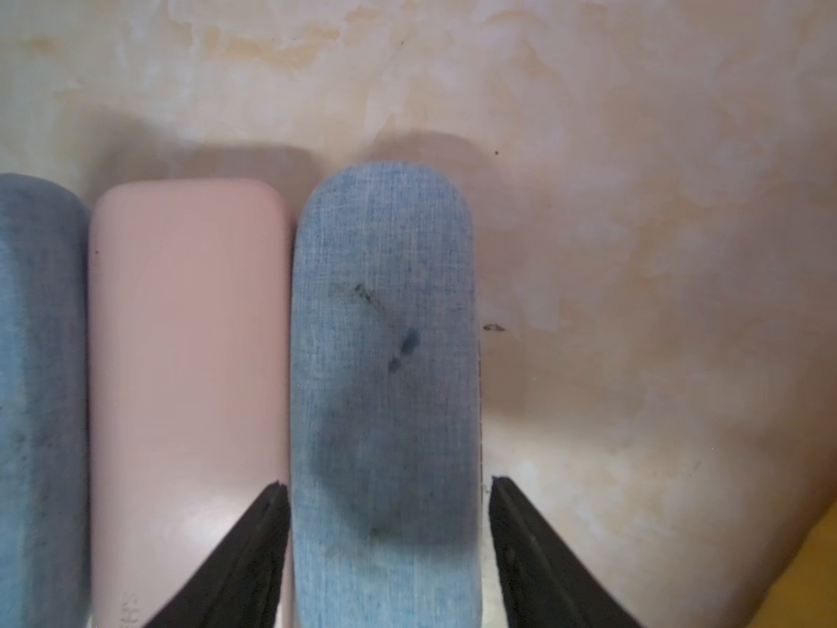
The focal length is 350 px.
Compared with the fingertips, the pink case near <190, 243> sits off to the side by 7 centimetres left.
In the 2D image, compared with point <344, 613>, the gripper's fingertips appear higher.
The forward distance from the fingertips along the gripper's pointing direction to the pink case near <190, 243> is 5 centimetres.
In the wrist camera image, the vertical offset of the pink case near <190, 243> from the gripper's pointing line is 5 centimetres up.
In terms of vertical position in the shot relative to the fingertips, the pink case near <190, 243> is further up.
